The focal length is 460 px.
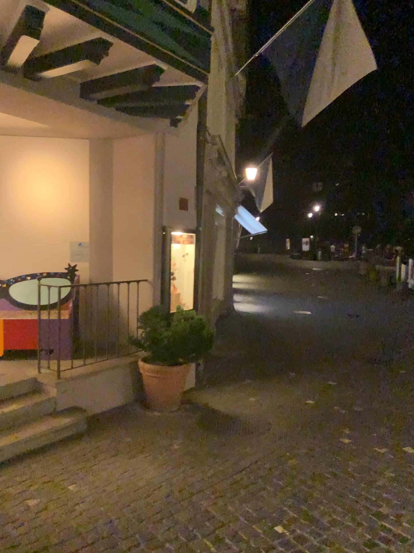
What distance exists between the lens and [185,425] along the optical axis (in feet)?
14.1

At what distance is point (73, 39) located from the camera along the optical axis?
3.13m

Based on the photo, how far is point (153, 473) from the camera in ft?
11.0

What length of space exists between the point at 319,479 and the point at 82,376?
238 centimetres

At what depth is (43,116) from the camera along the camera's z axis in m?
4.34

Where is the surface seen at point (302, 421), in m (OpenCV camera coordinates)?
(0.94, 1.48, 4.52)

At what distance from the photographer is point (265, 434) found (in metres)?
4.18

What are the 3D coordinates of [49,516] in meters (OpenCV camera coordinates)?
(-0.94, 1.47, 2.76)

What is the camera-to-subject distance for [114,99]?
407cm

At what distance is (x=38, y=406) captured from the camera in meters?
4.07

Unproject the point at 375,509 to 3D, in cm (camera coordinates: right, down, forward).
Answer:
(110, 155, 299)

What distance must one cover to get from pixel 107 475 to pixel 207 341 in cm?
177

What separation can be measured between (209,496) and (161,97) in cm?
329

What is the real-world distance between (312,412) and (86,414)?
7.46 feet

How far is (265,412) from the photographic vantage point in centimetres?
472

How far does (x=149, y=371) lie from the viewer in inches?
182

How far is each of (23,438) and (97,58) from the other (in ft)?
9.68

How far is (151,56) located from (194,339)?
2.60 metres
